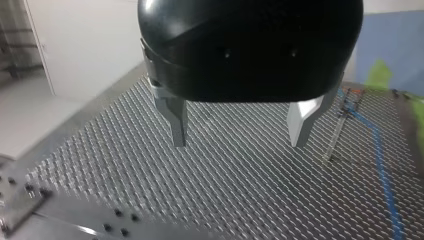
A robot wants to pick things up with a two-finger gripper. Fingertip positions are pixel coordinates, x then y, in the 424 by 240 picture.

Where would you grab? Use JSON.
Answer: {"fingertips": [[334, 114], [354, 123]]}

